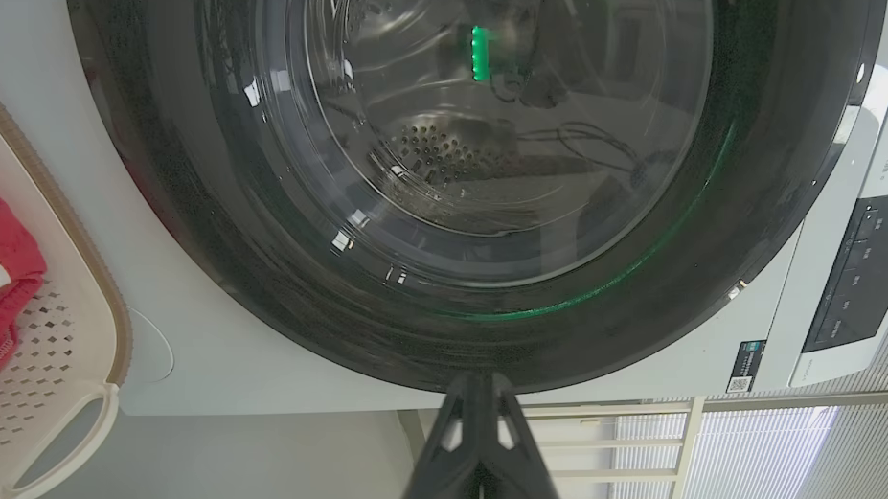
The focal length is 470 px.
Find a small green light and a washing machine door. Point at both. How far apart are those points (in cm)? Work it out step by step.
Small green light: at (479, 53), depth ≈ 32.1 cm
Washing machine door: at (169, 192), depth ≈ 31.2 cm
Gap in the image plane ≈ 23.3 cm
Depth gap = 32.1 − 31.2 = 0.9 cm
Distance = √(gap in the image plane² + depth gap²) = √(23.3² + 0.9²) = 23.3 cm
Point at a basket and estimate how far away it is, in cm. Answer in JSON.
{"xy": [25, 393], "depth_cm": 34.9}
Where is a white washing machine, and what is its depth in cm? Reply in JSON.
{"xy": [284, 379], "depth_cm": 45.6}
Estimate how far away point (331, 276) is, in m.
0.358
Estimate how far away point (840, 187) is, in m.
0.337
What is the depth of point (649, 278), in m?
0.350
